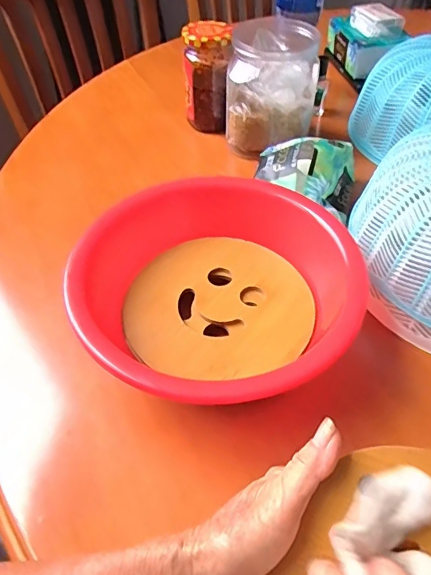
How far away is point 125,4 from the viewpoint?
3.312 ft

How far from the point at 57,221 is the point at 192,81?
252 millimetres

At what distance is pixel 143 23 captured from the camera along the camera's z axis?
3.417ft

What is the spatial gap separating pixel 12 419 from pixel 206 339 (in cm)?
39.6

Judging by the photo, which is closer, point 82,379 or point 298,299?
point 298,299

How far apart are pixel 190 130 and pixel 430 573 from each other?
60.6cm

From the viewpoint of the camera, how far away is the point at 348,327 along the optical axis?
1.059 feet

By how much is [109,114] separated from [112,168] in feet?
0.343

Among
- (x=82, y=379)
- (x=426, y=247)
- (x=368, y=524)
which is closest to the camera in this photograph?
(x=368, y=524)

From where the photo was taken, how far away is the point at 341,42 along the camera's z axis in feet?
2.476

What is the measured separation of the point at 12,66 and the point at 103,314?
31.06 inches

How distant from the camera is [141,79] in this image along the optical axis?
0.738 meters

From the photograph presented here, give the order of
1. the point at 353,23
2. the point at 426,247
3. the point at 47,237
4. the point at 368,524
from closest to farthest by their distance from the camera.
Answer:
1. the point at 368,524
2. the point at 426,247
3. the point at 47,237
4. the point at 353,23

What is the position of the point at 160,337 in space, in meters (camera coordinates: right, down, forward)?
(-0.046, 0.042, 0.379)

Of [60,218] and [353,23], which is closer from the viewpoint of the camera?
[60,218]

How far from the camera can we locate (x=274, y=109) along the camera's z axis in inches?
21.43

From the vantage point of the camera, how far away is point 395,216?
0.384m

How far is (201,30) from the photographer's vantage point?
57.7cm

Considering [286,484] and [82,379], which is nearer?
[286,484]

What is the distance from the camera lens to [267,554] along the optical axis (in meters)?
0.240

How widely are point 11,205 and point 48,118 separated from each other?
193 millimetres

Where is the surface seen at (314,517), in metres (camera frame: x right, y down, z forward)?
(0.056, 0.129, 0.258)

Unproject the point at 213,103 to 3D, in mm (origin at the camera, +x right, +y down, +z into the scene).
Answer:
(-2, -242, 604)
